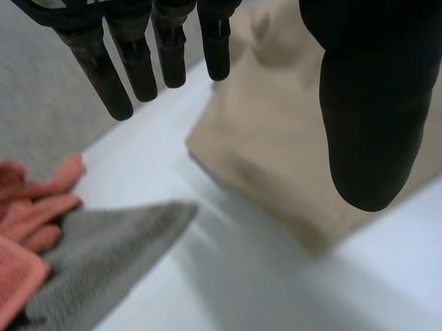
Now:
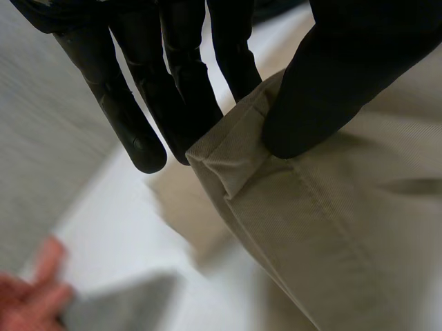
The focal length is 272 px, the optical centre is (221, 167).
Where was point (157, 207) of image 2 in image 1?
[189, 142]
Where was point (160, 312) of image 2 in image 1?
[165, 241]
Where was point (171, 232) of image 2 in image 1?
[199, 166]
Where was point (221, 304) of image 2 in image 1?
[240, 248]
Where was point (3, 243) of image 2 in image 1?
[28, 147]
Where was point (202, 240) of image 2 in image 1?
[233, 179]
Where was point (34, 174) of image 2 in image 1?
[74, 88]
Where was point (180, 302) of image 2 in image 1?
[191, 235]
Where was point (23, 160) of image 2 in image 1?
[67, 71]
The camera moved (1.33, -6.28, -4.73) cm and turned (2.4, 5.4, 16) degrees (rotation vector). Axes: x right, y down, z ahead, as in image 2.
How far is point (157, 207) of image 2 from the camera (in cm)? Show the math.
In image 1: (189, 142)
Lens distortion: small
Corrected for the turn = (189, 142) rotated by (-2.4, -5.4, -16) degrees = (159, 167)
Shift in y = 167 − 207 = -40 px
Pixels from centre = 167 − 167 = 0 px
Depth = (focal length × move down − pixels from centre × move ahead) ÷ shift = (272 × (-6.28) − 0 × (-4.73)) ÷ (-40) = (-1708.16 − 0) ÷ (-40) = -1708.16 ÷ (-40) = 42.7 cm
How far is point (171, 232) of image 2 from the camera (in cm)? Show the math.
In image 1: (199, 166)
Lens distortion: small
Corrected for the turn = (199, 166) rotated by (-2.4, -5.4, -16) degrees = (175, 187)
Shift in y = 187 − 232 = -45 px
Pixels from centre = 187 − 167 = 20 px
Depth = (focal length × move down − pixels from centre × move ahead) ÷ shift = (272 × (-6.28) − 20 × (-4.73)) ÷ (-45) = (-1708.16 − (-94.6)) ÷ (-45) = -1613.56 ÷ (-45) = 35.9 cm
